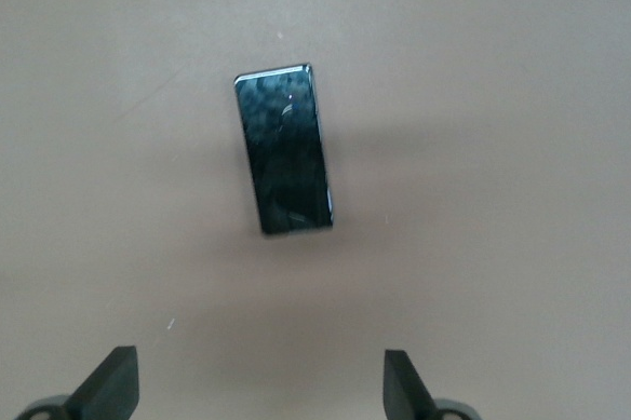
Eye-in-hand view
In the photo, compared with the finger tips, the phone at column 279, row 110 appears higher.
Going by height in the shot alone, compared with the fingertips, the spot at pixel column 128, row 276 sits higher.
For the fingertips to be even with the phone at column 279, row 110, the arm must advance 23.2 cm.
